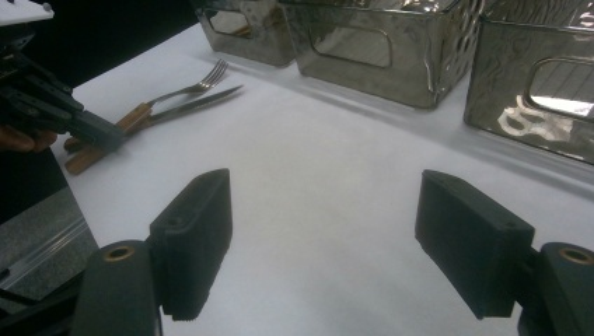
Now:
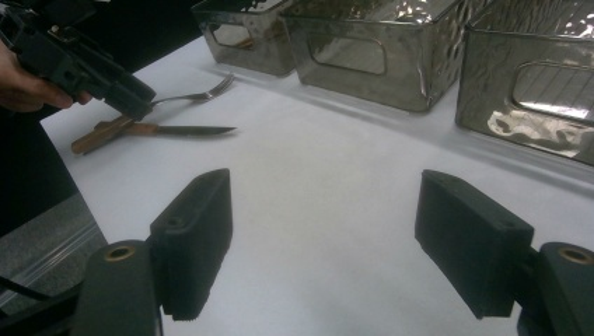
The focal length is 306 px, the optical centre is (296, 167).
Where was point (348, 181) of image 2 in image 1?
[348, 181]
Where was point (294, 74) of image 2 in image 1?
[294, 65]
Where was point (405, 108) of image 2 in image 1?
[410, 103]
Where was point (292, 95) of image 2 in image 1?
[291, 88]
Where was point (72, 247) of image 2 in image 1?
[71, 235]
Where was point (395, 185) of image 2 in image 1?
[398, 187]
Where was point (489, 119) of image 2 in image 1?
[500, 117]
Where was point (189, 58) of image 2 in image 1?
[186, 45]
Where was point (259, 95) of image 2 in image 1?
[257, 87]
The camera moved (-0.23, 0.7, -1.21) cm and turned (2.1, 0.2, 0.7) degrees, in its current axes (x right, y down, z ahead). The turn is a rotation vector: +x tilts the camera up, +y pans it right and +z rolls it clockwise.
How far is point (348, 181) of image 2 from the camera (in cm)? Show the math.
In image 1: (348, 181)
Lens distortion: small
With the camera's turn undone = (348, 181) rotated by (-2.1, -0.2, -0.7) degrees = (347, 192)
Shift in y = 192 − 181 = 11 px
Pixels from centre = 192 − 167 = 25 px
Depth = (focal length × move down − pixels from centre × move ahead) / shift = (306 × 0.7 − 25 × (-1.21)) / 11 = (214.2 − (-30.25)) / 11 = 244.45 / 11 = 22.2 cm
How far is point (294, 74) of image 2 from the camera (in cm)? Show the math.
In image 1: (294, 65)
Lens distortion: small
With the camera's turn undone = (294, 65) rotated by (-2.1, -0.2, -0.7) degrees = (292, 77)
Shift in y = 77 − 74 = 3 px, too small to triangulate
Estimated depth ≈ 36.1 cm
